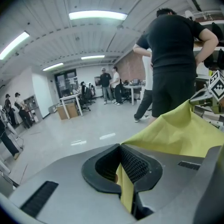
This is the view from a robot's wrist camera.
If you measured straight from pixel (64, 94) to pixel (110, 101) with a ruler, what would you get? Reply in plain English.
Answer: The distance is about 2.20 m.
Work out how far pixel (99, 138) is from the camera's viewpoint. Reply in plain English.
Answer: 1.16 m, roughly.
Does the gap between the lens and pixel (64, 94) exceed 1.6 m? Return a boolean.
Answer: true
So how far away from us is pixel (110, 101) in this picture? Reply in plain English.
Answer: 3.56 m, roughly.
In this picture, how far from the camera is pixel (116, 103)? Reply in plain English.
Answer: It's 2.89 m away.
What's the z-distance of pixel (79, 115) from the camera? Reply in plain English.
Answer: 2.31 m or so.
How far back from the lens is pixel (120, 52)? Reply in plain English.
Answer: Depth: 3.09 m.
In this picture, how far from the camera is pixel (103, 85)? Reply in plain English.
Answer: It's roughly 2.88 m from the lens.
